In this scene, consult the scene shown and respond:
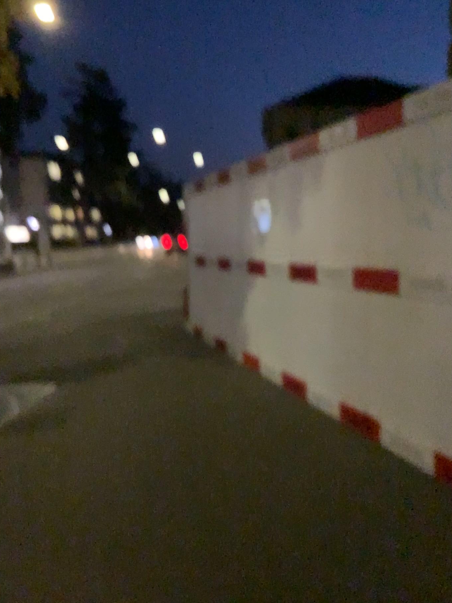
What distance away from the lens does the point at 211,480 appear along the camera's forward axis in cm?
303

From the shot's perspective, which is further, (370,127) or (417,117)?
(370,127)

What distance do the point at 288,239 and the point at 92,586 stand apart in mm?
3212

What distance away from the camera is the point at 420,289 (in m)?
3.07

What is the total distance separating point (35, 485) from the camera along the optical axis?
118 inches

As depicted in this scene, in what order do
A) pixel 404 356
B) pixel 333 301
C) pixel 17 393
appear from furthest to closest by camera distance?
1. pixel 17 393
2. pixel 333 301
3. pixel 404 356

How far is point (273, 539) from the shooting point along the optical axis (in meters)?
2.43

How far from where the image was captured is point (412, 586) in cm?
209

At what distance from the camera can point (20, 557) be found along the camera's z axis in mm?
2329

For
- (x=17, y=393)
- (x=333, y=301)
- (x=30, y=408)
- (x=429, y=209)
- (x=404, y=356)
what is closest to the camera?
(x=429, y=209)

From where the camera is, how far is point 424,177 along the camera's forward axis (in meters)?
2.97

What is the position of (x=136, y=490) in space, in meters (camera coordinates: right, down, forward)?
(-0.48, 1.02, 2.92)

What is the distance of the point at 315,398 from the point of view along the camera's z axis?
14.1ft

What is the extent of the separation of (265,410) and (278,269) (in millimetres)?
1294

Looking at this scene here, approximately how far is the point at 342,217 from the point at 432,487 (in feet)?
6.07

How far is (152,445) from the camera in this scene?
3575 millimetres

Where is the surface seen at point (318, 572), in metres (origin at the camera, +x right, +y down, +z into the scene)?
(0.37, 1.09, 2.18)

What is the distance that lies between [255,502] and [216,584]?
2.26ft

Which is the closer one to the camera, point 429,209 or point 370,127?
point 429,209

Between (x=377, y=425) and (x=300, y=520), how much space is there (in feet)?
3.70

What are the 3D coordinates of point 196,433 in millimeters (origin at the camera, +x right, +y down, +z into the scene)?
(-206, 924, 3806)

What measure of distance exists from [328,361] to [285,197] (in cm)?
151

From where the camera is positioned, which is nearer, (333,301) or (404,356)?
(404,356)
